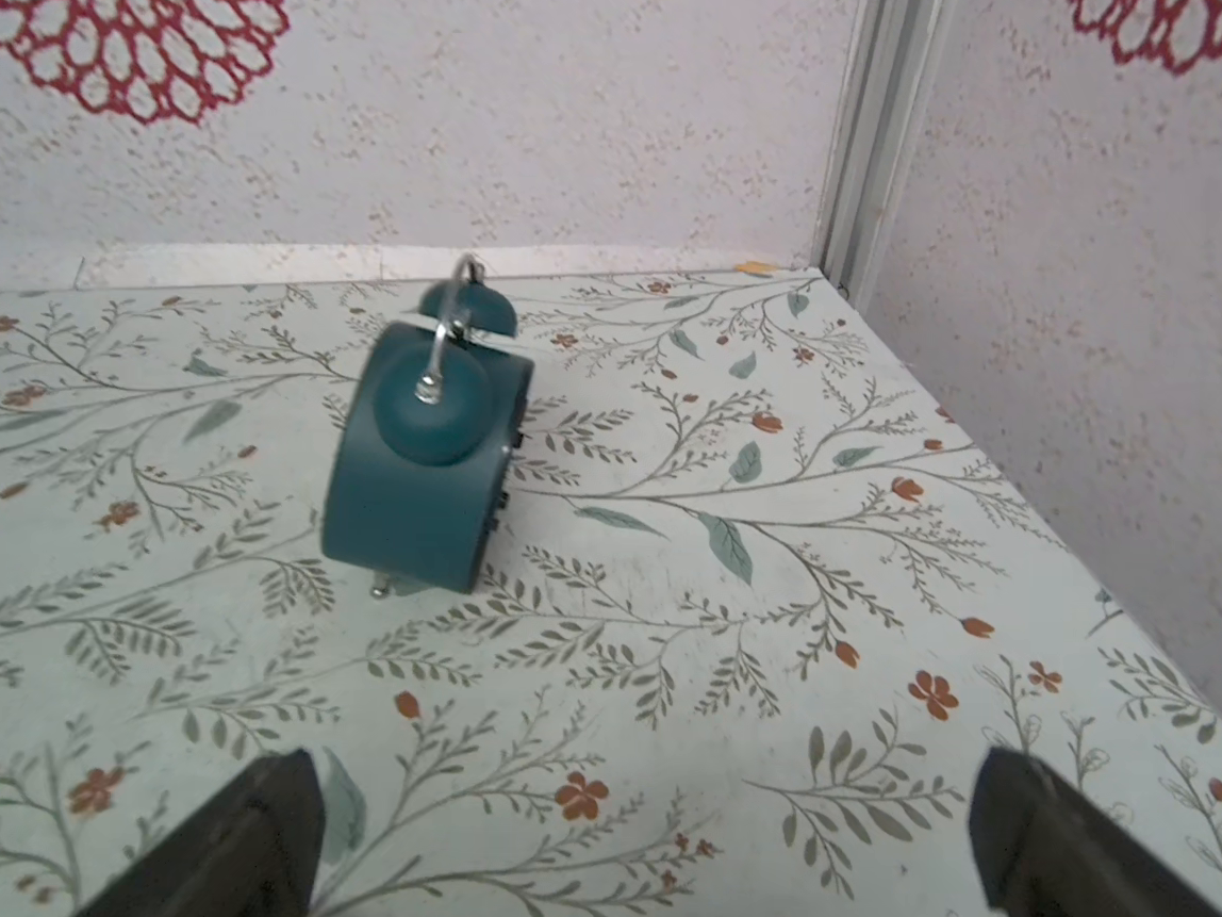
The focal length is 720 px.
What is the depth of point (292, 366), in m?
0.385
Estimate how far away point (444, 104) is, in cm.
46.7
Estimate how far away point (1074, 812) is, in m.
0.082
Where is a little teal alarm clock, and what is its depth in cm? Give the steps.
Location: (423, 467)
Endpoints: (353, 394), (522, 442)
Span in pixels = √((522 - 353)² + (442 - 394)²) = 176 px
Real span ≈ 5.8 cm
Depth = focal length · real span / span in pixels = 720 · 5.8 / 176 = 23.7 cm
